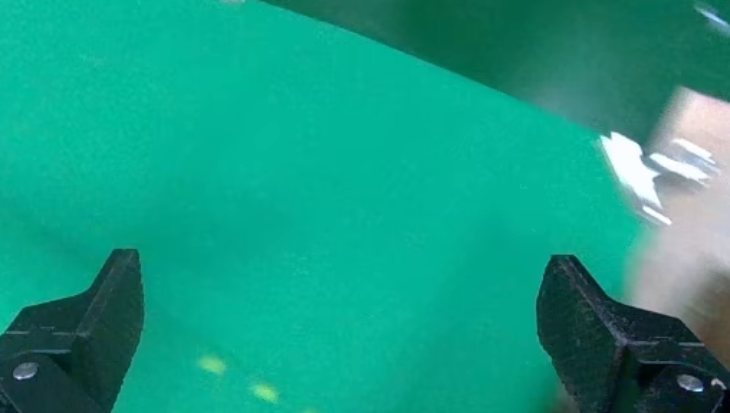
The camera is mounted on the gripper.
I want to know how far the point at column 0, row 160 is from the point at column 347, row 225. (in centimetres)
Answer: 38.5 cm
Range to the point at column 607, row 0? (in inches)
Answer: 34.2 in
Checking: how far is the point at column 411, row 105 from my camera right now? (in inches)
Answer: 21.4 in
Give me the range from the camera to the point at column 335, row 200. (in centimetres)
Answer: 52.4 cm
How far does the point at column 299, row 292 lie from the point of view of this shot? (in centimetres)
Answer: 49.7 cm
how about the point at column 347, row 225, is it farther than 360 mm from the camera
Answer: Yes
